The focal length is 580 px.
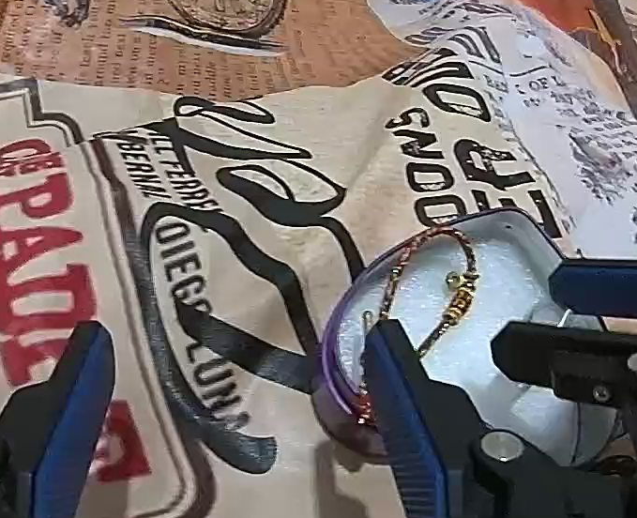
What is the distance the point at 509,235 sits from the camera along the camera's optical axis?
209mm

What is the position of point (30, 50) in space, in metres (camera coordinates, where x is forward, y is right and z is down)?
(0.326, -0.188, -0.135)

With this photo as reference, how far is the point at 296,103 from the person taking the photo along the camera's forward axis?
1.126 feet

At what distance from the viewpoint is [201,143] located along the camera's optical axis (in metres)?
0.270

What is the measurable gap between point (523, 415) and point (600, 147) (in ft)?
0.588

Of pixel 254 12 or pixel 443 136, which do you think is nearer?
pixel 443 136

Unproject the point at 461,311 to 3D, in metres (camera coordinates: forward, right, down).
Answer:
(0.193, 0.049, 0.018)

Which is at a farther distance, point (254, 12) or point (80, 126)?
point (254, 12)

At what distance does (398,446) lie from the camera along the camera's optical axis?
0.091 m

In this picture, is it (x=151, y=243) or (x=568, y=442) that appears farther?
(x=151, y=243)

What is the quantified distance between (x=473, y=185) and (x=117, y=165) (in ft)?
0.510

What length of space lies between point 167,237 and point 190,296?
0.080 feet

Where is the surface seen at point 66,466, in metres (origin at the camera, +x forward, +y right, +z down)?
(0.079, -0.037, 0.033)

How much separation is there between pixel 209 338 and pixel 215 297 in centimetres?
1.5

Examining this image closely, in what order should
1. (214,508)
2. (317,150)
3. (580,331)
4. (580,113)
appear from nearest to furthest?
1. (580,331)
2. (214,508)
3. (317,150)
4. (580,113)

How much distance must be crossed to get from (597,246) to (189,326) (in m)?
0.184

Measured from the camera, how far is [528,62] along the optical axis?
0.347m

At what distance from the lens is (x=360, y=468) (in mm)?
180

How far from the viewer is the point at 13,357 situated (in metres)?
0.158

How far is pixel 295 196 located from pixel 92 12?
22.7cm

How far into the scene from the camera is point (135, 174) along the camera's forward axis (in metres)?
0.229

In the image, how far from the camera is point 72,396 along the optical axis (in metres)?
0.087

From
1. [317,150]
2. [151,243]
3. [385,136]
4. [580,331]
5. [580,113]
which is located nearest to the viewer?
[580,331]
